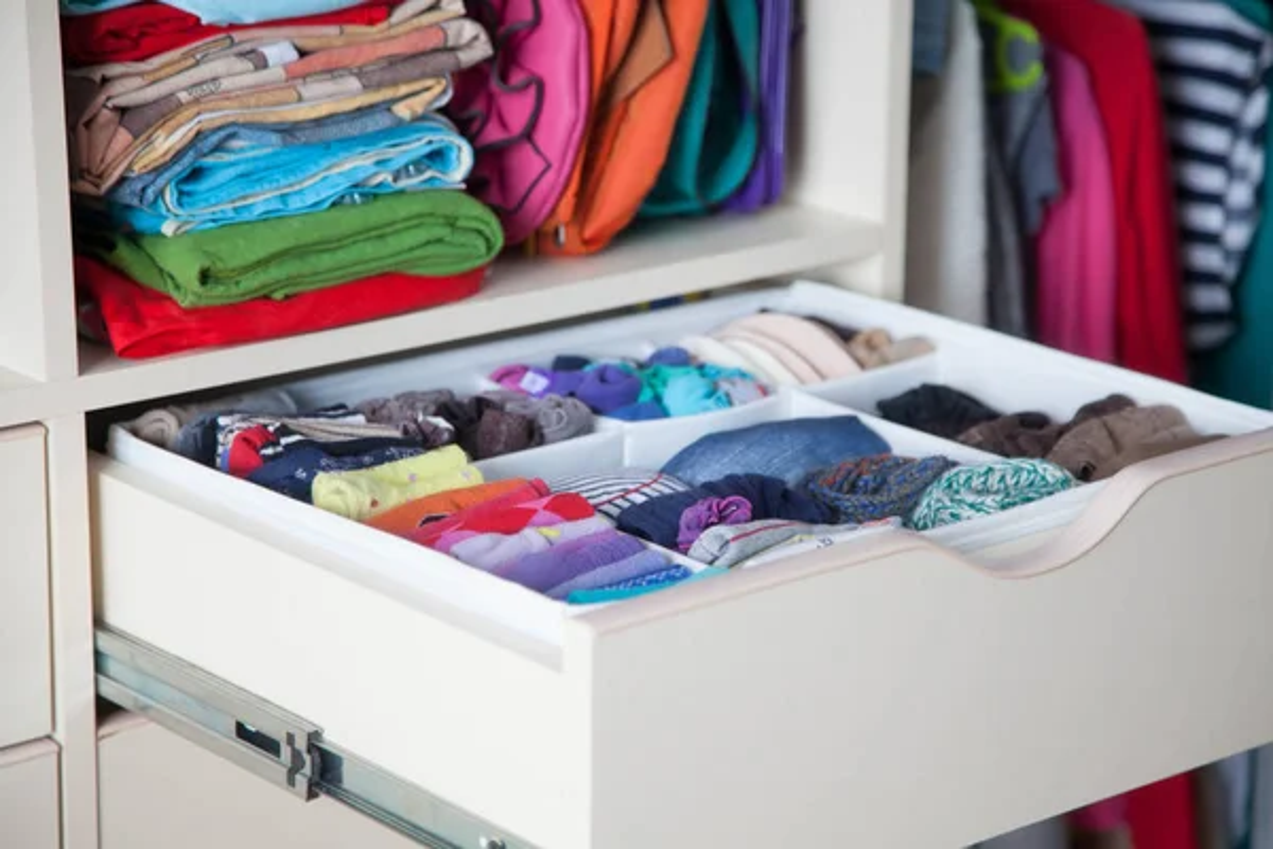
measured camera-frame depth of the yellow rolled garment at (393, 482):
6 feet
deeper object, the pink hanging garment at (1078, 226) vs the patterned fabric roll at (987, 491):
The pink hanging garment
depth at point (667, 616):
5 feet
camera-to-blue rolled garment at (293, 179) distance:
7 feet
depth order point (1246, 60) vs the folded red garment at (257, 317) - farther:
Point (1246, 60)
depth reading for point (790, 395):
7 feet
